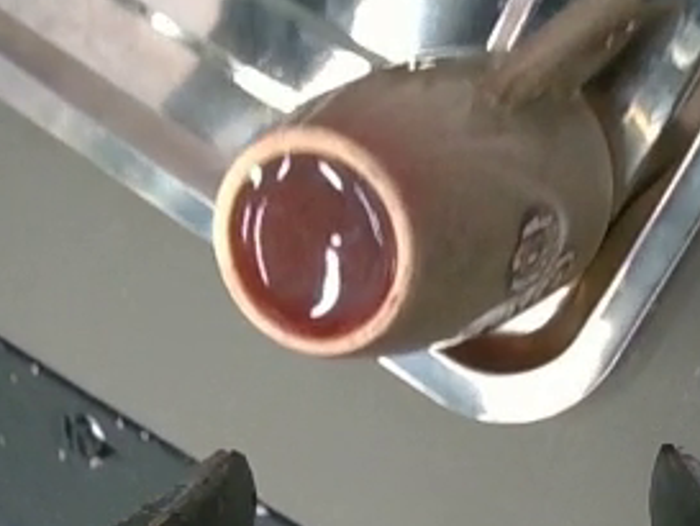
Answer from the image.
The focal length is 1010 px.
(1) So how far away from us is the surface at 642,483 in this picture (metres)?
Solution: 0.248 m
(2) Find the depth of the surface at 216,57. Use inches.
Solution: 11.4 in
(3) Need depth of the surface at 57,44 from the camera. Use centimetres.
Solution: 31.7 cm
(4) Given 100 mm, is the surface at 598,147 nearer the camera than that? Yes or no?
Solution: No
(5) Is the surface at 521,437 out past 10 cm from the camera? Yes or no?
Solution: Yes
